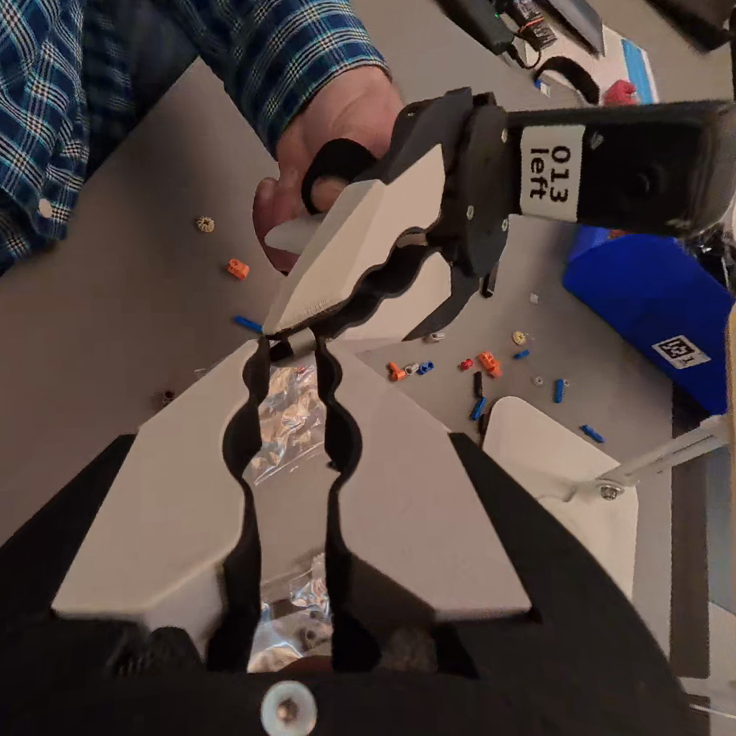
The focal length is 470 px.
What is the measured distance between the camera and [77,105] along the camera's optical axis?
0.834ft

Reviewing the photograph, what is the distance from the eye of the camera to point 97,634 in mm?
54

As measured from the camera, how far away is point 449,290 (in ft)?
0.72

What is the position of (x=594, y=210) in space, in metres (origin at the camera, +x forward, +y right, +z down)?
(0.219, 0.091, -0.065)

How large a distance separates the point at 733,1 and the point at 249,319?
1.41 metres

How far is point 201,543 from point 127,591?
0.039 feet

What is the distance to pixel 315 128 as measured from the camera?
0.24 m

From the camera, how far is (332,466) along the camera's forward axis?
1.062ft

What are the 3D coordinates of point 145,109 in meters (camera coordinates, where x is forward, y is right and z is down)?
(0.373, -0.189, -0.214)

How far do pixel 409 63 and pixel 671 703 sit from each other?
0.61 m

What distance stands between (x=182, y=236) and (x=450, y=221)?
8.16 inches

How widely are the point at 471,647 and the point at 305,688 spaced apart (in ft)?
0.07

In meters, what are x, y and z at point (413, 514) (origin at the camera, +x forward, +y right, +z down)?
(0.078, 0.006, 0.024)

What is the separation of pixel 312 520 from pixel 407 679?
26.4 cm

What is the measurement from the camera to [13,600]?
0.181ft

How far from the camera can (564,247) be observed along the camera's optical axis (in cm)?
56.0

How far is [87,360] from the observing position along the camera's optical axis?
26.5cm

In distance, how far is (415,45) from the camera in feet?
1.84
